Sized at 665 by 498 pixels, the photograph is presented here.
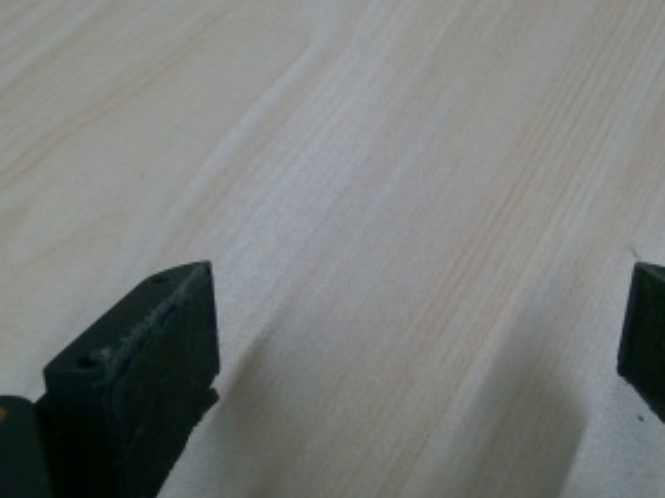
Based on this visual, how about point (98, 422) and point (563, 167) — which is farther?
point (563, 167)

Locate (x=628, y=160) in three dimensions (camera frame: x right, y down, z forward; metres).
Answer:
(0.079, -0.024, 0.132)

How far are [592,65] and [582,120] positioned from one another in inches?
0.82

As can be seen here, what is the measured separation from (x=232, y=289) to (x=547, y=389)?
74mm

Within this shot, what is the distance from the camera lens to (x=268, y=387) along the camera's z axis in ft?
0.37

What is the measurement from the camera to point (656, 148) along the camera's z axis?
13.3 cm

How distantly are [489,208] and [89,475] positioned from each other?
0.10 meters

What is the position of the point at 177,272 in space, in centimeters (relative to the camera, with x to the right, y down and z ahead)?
(-2.6, 0.4, 8.9)

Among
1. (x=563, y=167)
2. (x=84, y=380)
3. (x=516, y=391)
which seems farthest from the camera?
(x=563, y=167)

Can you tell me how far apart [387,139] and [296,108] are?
0.03m

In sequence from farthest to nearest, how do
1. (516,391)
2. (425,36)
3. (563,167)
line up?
1. (425,36)
2. (563,167)
3. (516,391)

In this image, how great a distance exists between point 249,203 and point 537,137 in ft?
0.26

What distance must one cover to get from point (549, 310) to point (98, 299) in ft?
0.34

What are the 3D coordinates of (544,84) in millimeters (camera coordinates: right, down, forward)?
(61, -47, 144)

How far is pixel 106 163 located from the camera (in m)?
0.14

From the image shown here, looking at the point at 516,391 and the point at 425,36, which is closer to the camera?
the point at 516,391

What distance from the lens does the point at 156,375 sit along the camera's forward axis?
2.94 inches

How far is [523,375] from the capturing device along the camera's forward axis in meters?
0.11

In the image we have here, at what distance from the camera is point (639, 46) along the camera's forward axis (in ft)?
0.49

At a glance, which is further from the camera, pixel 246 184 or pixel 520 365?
pixel 246 184

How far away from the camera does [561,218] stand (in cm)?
12.6

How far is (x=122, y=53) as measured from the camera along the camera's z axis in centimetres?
15.3

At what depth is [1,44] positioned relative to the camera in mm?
155
